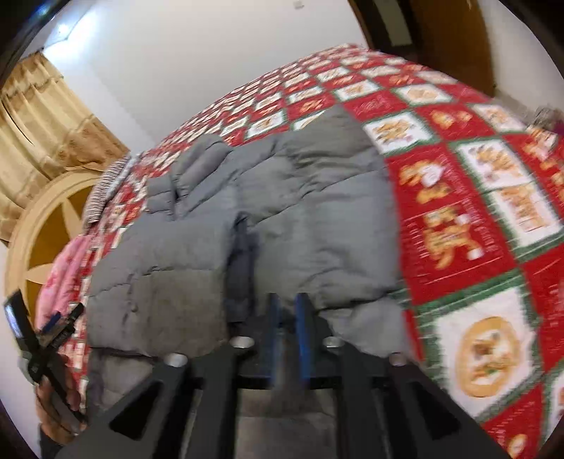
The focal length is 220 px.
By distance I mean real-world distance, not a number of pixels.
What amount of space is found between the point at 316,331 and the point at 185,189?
308mm

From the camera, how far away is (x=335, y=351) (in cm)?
7.1

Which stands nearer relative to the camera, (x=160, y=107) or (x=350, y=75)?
(x=350, y=75)

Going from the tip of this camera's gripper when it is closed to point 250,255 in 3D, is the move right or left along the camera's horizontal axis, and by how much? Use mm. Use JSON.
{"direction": "left", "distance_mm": 28}

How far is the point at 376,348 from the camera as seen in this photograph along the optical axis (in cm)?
9.7

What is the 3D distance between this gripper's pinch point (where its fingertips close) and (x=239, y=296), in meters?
0.040

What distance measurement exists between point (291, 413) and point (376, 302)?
0.086 m

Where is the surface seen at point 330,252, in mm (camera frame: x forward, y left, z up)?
(138, -29, -7)

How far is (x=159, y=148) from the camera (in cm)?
99.4

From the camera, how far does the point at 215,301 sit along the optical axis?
138 millimetres

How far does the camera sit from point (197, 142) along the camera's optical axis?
12.44 inches

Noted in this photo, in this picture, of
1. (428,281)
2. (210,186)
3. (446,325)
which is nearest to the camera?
(446,325)

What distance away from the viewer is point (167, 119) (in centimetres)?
174.7

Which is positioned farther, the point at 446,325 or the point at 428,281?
the point at 428,281

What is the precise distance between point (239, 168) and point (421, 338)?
273 mm

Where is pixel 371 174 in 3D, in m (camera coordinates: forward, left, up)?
(0.153, -0.068, 0.053)

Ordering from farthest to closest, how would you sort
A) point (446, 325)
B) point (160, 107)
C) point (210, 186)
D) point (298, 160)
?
point (160, 107) > point (210, 186) > point (298, 160) > point (446, 325)

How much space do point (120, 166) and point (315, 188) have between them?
1611mm

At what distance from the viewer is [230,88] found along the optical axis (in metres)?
1.596

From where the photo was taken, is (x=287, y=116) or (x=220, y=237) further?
(x=287, y=116)

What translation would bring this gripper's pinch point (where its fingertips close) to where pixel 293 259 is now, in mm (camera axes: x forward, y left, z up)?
(19, -5, 25)

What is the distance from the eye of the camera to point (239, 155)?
11.36 inches

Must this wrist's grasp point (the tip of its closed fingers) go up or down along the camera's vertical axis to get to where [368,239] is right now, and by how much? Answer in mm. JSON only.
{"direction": "up", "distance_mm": 38}

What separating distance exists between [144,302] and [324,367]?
17.0 centimetres

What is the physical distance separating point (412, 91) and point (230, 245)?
374 mm

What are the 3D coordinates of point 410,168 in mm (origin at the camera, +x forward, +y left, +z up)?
(177, -123, 72)

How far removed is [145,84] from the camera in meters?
1.374
